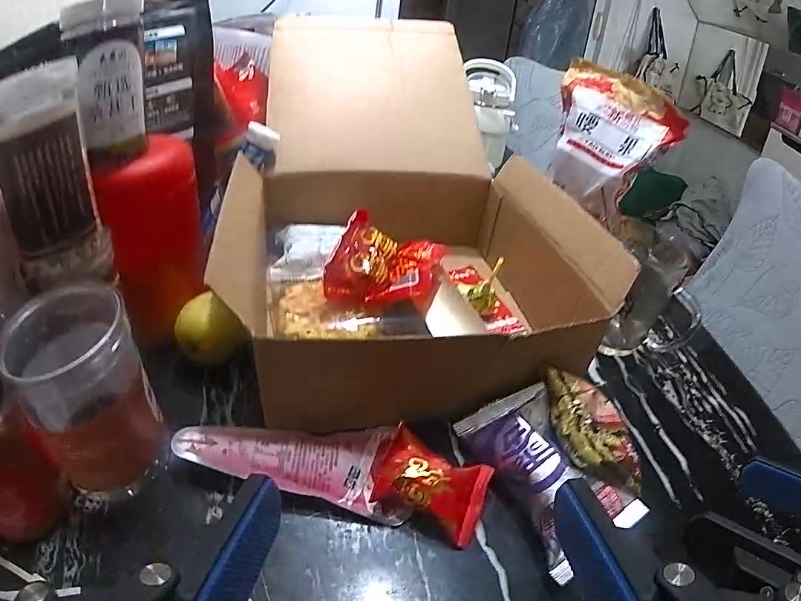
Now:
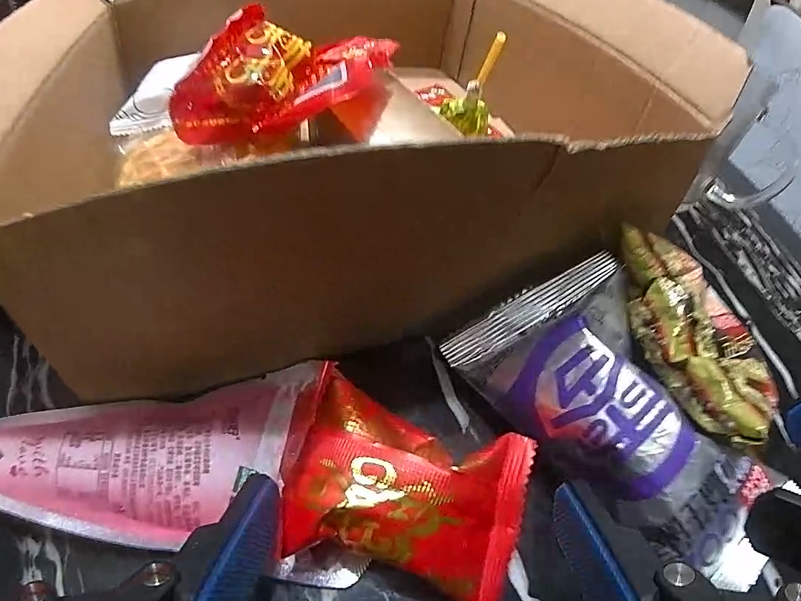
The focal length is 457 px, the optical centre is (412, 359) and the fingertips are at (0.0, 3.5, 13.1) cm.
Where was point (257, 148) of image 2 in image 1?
[365, 308]
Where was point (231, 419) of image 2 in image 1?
[348, 445]
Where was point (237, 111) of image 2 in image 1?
[357, 287]
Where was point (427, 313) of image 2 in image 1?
[447, 407]
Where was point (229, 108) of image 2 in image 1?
[352, 284]
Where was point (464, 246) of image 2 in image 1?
[467, 376]
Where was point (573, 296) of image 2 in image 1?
[519, 402]
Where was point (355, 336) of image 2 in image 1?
[411, 416]
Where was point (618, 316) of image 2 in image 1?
[540, 413]
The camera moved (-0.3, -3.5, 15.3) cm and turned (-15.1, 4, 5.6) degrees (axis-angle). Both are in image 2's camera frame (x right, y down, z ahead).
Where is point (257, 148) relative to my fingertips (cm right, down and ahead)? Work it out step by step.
Same point in image 1: (365, 308)
Lens distortion: too large to triangulate
Depth by eye ≈ 16.4 cm
Right of the camera ≈ -6.3 cm
Down from the camera ≈ -8.6 cm
From the fingertips = (right, down, depth) - fingertips = (-6.3, -8.6, 16.4) - (0.0, 3.5, 13.1) = (-6.3, -12.1, 3.3) cm
Between the fingers? no
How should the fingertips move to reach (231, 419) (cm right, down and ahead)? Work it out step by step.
Same point in image 1: (348, 445)
Lens distortion: too large to triangulate
Depth by eye ≈ 13.1 cm
Right of the camera ≈ -5.5 cm
Down from the camera ≈ 1.8 cm
From the fingertips = (right, down, depth) - fingertips = (-5.5, 1.8, 13.1) - (0.0, 3.5, 13.1) = (-5.5, -1.7, 0.0) cm
Between the fingers? no
